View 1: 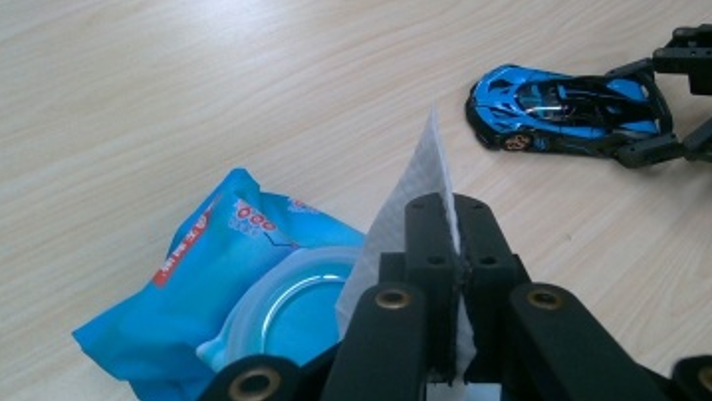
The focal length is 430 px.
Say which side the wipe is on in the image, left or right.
Left.
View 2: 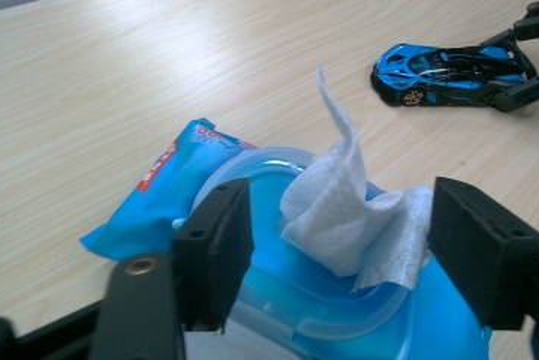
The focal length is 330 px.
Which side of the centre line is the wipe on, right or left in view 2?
Right.
